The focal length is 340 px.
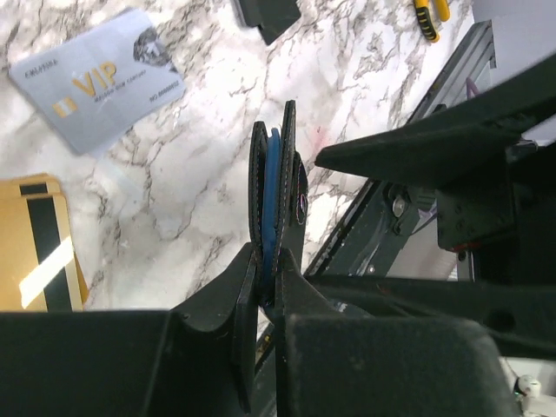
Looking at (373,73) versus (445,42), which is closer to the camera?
(373,73)

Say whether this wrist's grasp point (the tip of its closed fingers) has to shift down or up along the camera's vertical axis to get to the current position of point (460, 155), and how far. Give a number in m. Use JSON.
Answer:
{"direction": "up", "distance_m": 0.047}

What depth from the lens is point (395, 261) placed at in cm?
51.5

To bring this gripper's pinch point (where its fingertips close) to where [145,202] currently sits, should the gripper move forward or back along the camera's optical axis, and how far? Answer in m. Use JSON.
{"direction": "forward", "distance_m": 0.094}

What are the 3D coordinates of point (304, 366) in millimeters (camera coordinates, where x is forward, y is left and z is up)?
(30, -2, -14)

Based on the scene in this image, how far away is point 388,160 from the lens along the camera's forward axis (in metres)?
0.178

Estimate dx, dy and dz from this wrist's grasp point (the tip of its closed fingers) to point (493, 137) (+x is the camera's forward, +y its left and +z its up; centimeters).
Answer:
(0.3, -10.3, 5.3)

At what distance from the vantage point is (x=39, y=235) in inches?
7.78

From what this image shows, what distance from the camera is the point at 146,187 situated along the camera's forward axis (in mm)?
242

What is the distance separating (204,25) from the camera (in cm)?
25.0

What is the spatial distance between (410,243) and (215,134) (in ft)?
1.266

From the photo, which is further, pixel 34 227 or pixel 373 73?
pixel 373 73

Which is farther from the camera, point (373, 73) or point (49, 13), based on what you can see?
point (373, 73)

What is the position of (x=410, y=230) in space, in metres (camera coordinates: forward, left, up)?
(0.524, -0.201, -0.028)

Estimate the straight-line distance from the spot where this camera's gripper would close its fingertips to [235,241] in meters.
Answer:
0.159

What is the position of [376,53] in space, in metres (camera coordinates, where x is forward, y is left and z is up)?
(0.398, -0.113, 0.187)

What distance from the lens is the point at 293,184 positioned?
6.11 inches

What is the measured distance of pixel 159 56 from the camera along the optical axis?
0.741ft

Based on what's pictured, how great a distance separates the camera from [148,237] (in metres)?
0.249

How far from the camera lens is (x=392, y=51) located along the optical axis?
0.419 m

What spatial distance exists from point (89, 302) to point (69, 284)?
22 mm

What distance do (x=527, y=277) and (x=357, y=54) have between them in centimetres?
31.2

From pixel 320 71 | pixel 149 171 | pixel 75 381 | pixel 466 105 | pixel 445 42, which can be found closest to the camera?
pixel 75 381

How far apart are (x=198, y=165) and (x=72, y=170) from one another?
8.8cm

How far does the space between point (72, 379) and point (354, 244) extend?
42.2 centimetres

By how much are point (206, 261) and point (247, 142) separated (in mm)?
107

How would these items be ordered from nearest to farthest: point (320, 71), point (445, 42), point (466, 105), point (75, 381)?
point (75, 381), point (466, 105), point (320, 71), point (445, 42)
